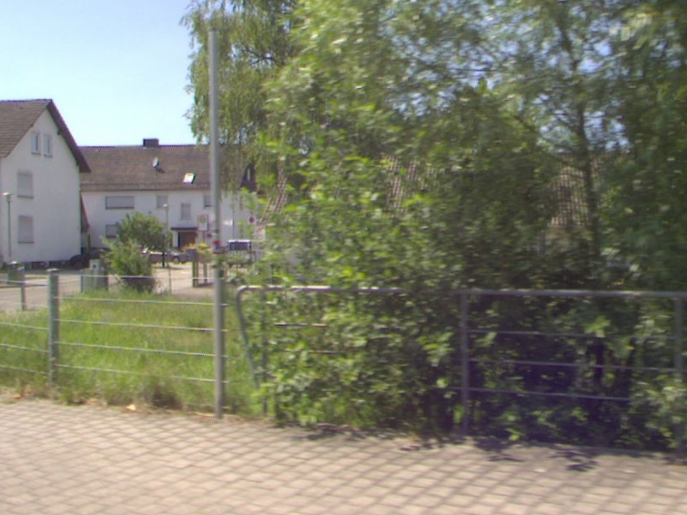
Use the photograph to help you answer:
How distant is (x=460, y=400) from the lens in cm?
657

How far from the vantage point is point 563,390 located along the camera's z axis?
22.3 ft

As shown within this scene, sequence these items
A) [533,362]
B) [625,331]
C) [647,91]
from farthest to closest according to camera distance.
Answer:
[533,362]
[625,331]
[647,91]

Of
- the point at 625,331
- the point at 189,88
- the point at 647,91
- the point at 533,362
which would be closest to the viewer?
the point at 647,91

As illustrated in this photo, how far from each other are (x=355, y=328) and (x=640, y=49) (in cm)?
270

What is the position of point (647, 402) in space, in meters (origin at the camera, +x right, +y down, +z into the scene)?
(2.03, 0.92, 5.84)

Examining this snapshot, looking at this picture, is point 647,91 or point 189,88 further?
point 189,88

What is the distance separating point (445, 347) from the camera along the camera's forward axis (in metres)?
5.89

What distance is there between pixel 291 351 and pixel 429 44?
2.65 metres

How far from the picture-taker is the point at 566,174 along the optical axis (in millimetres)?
7643

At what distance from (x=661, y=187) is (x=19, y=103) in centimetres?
6025

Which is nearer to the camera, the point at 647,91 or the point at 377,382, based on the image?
the point at 647,91

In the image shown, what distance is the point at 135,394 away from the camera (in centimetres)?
764

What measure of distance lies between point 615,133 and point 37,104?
193ft

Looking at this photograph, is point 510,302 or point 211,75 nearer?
point 510,302

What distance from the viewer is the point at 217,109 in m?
26.6

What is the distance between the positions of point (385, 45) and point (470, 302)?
74.0 inches

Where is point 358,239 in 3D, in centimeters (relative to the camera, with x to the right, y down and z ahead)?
(13, -14, 731)

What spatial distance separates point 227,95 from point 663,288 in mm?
20125

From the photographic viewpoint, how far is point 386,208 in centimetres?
739

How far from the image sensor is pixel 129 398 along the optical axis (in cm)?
771

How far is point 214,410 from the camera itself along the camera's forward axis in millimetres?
7328

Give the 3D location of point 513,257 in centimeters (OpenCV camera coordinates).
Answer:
(118, 0, 609)
